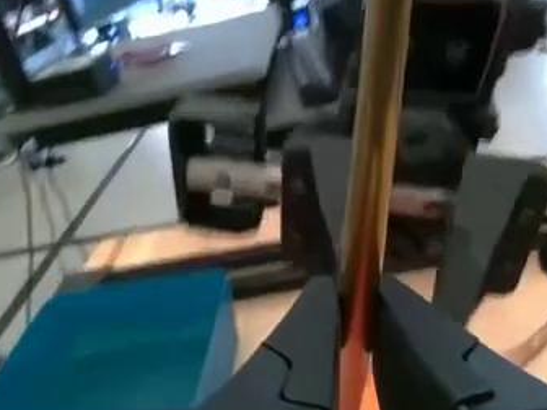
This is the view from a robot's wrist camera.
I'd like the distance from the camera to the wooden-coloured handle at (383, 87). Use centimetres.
I'd estimate 8.1 centimetres.
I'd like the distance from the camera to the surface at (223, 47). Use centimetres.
I'd estimate 107.7 centimetres.
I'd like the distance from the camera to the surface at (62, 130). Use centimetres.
I'd estimate 93.1 centimetres.
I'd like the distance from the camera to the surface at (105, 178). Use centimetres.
I'd estimate 336.0 centimetres.
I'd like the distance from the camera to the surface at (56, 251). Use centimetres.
I'd estimate 273.4 centimetres.
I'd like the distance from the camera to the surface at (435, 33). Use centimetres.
I'd estimate 17.5 centimetres.
